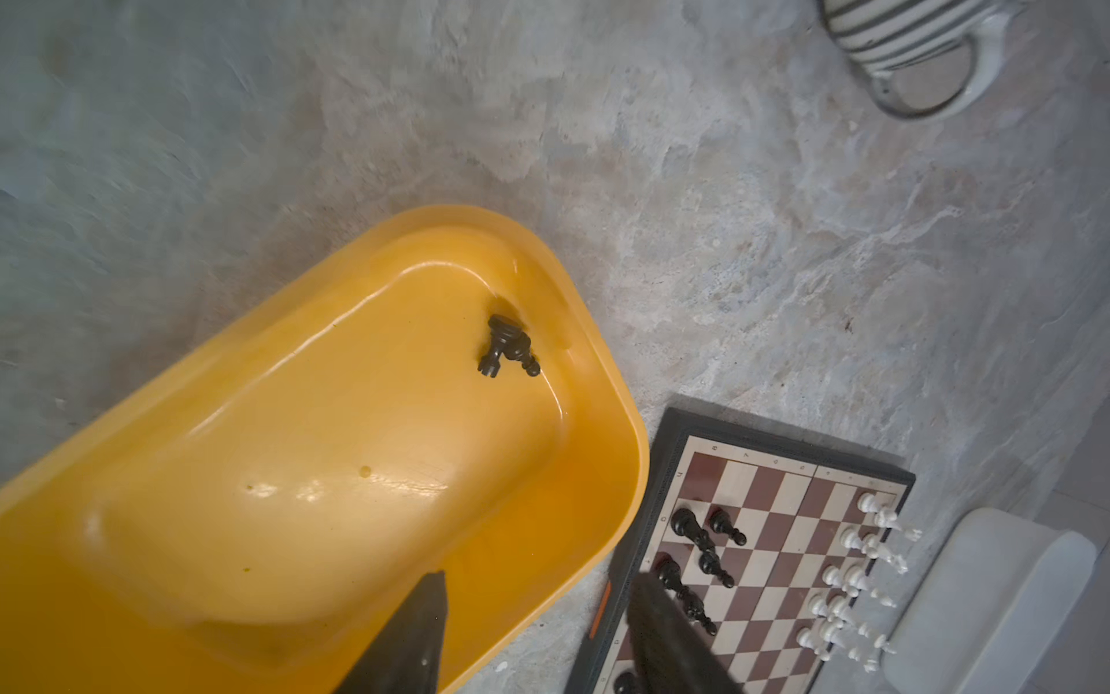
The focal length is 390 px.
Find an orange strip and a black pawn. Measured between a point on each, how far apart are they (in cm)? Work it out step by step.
Orange strip: at (607, 582), depth ≈ 28.5 cm
Black pawn: at (718, 521), depth ≈ 27.3 cm
Difference across the image ≈ 8.9 cm
Depth difference = 28.5 − 27.3 = 1.2 cm
Distance = √(difference across the image² + depth difference²) = √(8.9² + 1.2²) = 9.0 cm
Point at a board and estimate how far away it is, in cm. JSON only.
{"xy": [788, 487], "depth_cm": 29.7}
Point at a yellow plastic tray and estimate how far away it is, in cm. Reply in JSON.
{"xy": [221, 536], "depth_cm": 18.6}
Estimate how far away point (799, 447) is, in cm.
29.2
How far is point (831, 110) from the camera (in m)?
0.244
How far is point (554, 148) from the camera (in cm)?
19.5
